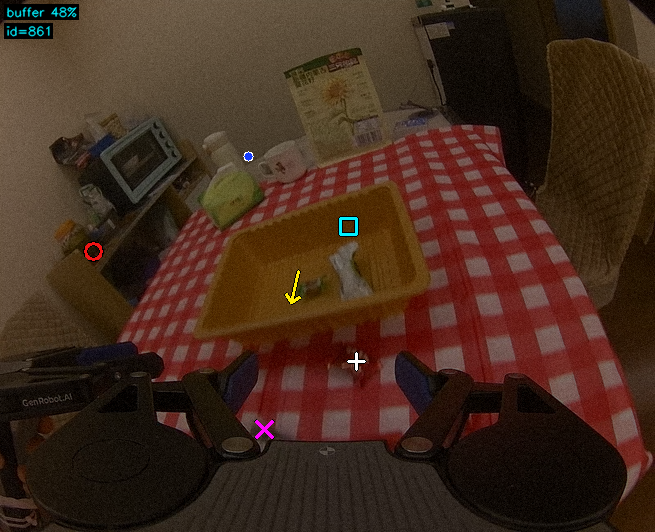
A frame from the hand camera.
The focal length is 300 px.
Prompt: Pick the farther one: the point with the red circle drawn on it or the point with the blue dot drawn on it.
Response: The point with the blue dot drawn on it.

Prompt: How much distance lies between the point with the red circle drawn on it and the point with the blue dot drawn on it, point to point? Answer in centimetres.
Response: 89.1 cm.

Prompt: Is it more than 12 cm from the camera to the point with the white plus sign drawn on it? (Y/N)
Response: Y.

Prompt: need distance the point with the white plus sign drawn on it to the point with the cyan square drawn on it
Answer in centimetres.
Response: 22.2 cm.

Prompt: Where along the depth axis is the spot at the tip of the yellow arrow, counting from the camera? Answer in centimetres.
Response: 41.7 cm.

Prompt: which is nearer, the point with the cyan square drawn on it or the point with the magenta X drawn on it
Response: The point with the magenta X drawn on it.

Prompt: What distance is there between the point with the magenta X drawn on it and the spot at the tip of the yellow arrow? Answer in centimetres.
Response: 18.3 cm.

